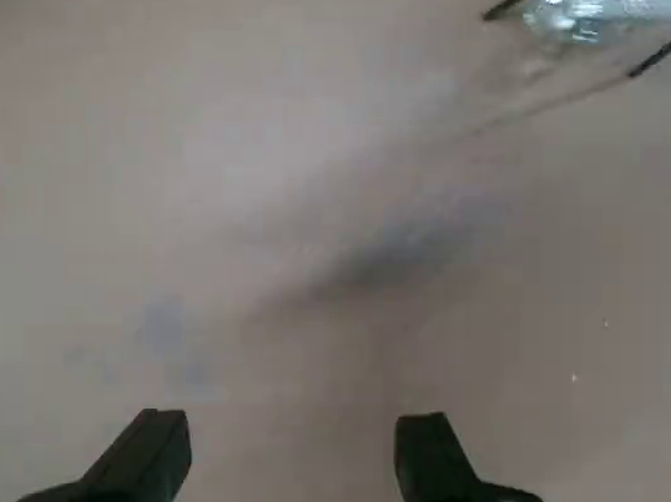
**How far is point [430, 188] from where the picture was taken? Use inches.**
Maybe 14.2 inches.

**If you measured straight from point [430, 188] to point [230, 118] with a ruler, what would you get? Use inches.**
That's roughly 6.1 inches.

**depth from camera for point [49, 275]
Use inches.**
Point [49, 275] sits about 14.6 inches away.

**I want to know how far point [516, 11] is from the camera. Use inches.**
Point [516, 11] sits about 13.5 inches away.

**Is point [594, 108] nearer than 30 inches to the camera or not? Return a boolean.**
True

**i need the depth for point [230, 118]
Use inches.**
Maybe 13.9 inches.

